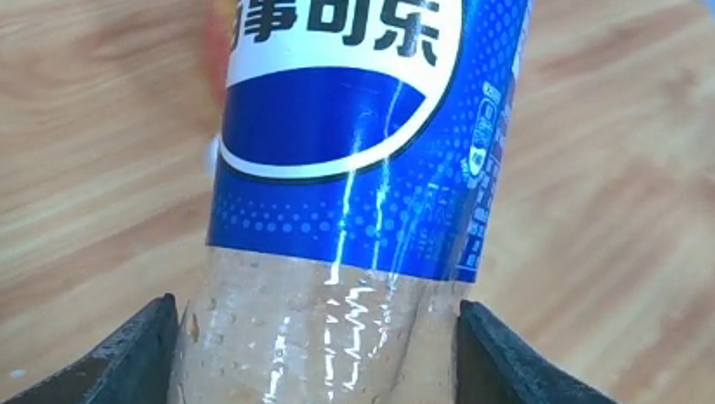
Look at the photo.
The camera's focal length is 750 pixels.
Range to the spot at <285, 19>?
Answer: around 4.7 in
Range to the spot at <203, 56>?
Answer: around 15.2 in
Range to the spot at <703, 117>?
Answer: around 23.8 in
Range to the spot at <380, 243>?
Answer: around 4.6 in
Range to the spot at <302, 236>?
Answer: around 4.5 in
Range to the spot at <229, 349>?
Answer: around 4.6 in
